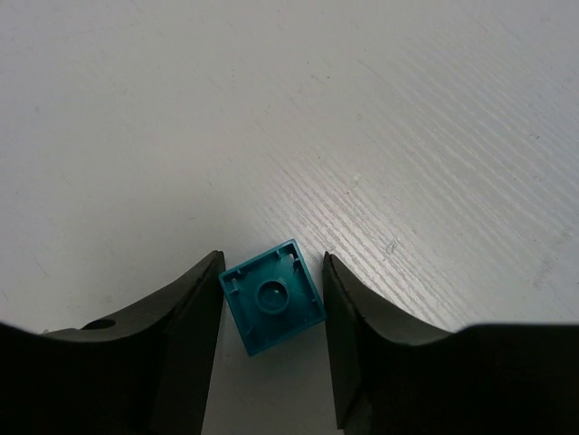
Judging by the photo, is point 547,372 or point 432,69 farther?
point 432,69

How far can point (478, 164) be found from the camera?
0.155 m

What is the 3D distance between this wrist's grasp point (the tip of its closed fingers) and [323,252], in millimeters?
21

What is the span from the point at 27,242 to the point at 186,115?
0.090 meters

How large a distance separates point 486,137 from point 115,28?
0.182 meters

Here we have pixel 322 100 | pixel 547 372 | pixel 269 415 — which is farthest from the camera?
pixel 322 100

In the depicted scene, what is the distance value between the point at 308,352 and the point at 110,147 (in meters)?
0.125

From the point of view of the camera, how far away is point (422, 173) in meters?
0.155

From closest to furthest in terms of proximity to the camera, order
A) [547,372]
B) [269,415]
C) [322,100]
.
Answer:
[547,372]
[269,415]
[322,100]

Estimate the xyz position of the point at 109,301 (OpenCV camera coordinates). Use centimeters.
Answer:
(-7.6, 3.3, 14.9)

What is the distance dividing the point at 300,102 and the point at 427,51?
0.213ft

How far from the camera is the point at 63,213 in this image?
0.156m

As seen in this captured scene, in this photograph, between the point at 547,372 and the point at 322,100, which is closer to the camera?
the point at 547,372

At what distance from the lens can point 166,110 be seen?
0.534ft

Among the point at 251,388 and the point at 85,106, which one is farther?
the point at 85,106

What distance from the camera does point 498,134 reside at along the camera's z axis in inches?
6.18

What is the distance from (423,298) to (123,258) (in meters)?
0.128

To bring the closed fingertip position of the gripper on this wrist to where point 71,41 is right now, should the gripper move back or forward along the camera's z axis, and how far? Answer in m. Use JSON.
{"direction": "forward", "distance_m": 0.021}

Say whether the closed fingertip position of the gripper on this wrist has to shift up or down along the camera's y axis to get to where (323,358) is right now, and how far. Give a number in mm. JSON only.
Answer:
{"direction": "down", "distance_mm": 38}

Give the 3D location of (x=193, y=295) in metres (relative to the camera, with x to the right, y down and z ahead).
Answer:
(-0.027, 0.020, 0.098)

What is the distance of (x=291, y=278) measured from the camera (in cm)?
12.8

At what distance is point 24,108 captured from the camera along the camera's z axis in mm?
165

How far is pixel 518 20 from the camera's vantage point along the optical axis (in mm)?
166

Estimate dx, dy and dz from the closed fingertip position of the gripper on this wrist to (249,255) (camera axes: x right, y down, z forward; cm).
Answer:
(-1.1, -0.3, 0.1)

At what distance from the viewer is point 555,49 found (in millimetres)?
163

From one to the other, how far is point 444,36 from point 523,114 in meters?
0.051

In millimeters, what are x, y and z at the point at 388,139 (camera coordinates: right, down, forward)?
(44, -37, 158)
